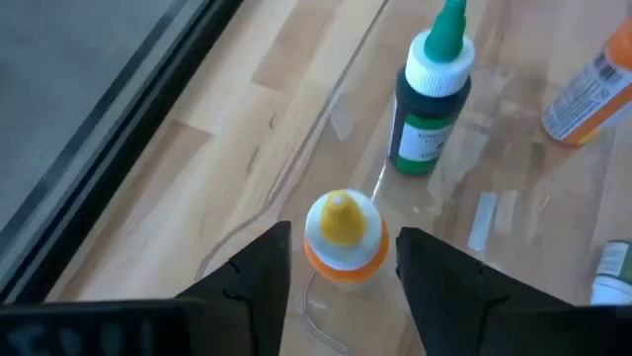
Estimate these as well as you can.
The green-capped bottle seen at (433, 94) is positioned to the gripper's right.
The end effector points straight at the orange-capped food coloring bottle seen at (344, 232) after shifting 0.2 cm left and 0.5 cm up.
Looking down the gripper's axis, the fingertips are behind the green-capped bottle seen at (433, 94) by 4.8 cm.
Looking through the wrist camera, the vertical separation between the gripper's forward line and the green-capped bottle seen at (433, 94) is 4.3 cm up.
